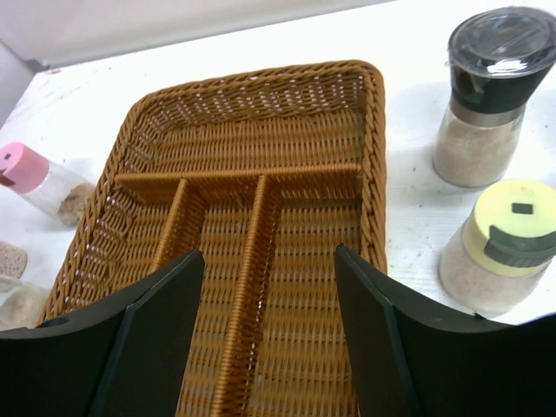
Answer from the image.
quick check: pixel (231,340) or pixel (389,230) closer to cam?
It looks like pixel (231,340) is nearer.

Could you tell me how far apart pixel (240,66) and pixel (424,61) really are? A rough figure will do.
I get 24 centimeters.

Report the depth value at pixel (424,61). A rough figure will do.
That's 39 centimeters.

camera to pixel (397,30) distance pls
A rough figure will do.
It's 42 centimeters away.

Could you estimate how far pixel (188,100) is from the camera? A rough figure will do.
Around 40 centimeters.

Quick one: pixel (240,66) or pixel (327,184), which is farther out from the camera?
Pixel (240,66) is the more distant one.

